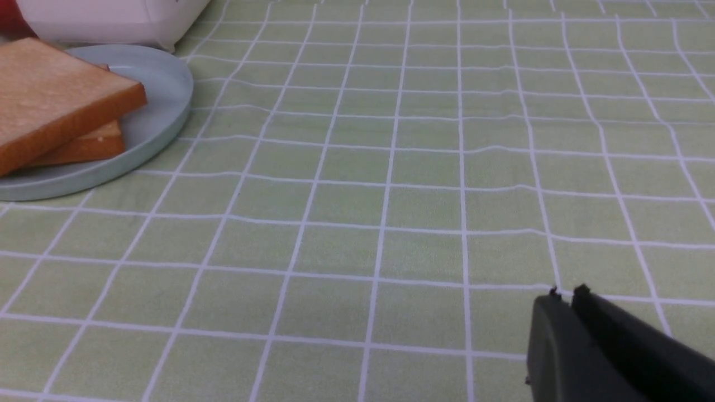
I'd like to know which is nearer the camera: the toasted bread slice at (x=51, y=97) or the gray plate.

the toasted bread slice

